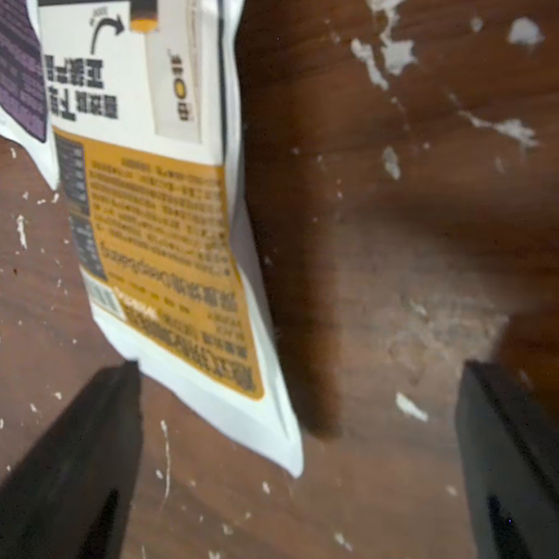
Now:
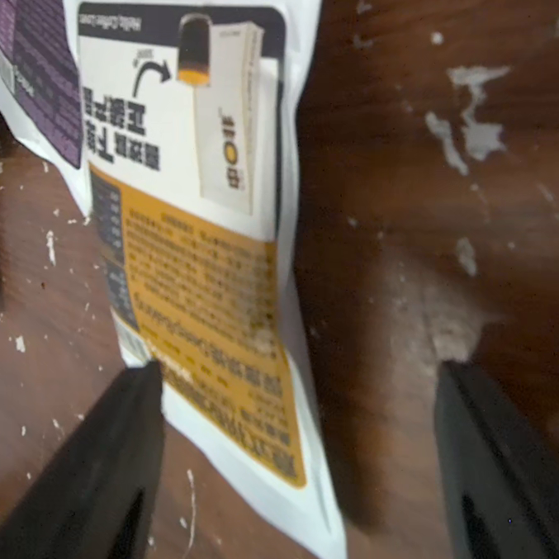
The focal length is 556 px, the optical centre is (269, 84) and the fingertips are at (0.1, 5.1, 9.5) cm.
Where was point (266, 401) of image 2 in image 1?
[223, 319]
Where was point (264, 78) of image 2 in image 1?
[206, 15]
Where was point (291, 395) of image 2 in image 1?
[245, 308]
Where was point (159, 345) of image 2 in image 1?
[126, 289]
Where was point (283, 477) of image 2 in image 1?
[243, 392]
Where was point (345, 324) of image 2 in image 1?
[293, 247]
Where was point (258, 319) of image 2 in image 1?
[212, 239]
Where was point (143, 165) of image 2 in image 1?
[102, 116]
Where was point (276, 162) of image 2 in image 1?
[220, 90]
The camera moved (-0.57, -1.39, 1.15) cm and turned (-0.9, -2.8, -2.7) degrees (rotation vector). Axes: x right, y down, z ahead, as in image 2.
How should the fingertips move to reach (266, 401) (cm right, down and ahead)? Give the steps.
In image 1: (223, 319)
Lens distortion: small
Corrected for the turn = (223, 319) rotated by (0.9, 2.8, 2.7) degrees = (240, 306)
Parallax in y = 306 − 401 = -95 px
Pixels from centre = 306 − 84 = 222 px
Depth = (focal length × move down − pixels from centre × move ahead) / parallax = (556 × (-1.39) − 222 × 1.15) / (-95) = (-772.84 − 255.3) / (-95) = -1028.14 / (-95) = 10.8 cm
Right of the camera ≈ -0.1 cm
Down from the camera ≈ 5.8 cm
Offset = (right, down, depth) − fingertips = (-0.1, 5.8, 10.8) − (0.1, 5.1, 9.5) = (-0.2, 0.7, 1.3) cm
Would the fingertips close on that exact spot? maybe
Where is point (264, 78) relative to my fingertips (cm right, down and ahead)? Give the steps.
In image 1: (206, 15)
Lens distortion: small
Corrected for the turn = (206, 15) rotated by (0.9, 2.8, 2.7) degrees = (237, 4)
Parallax in y = 4 − 78 = -74 px
Pixels from centre = 4 − 84 = -80 px
Depth = (focal length × move down − pixels from centre × move ahead) / parallax = (556 × (-1.39) − (-80) × 1.15) / (-74) = (-772.84 − (-92)) / (-74) = -680.84 / (-74) = 9.2 cm
Right of the camera = (x − centre x) × depth / focal length = (264 − 269) × 9.2 / 556 = -0.1 cm
Down from the camera = (y − centre y) × depth / focal length = (78 − 84) × 9.2 / 556 = -0.1 cm
Offset = (right, down, depth) − fingertips = (-0.1, -0.1, 9.2) − (0.1, 5.1, 9.5) = (-0.2, -5.2, -0.3) cm
Would the fingertips close on that exact spot? no
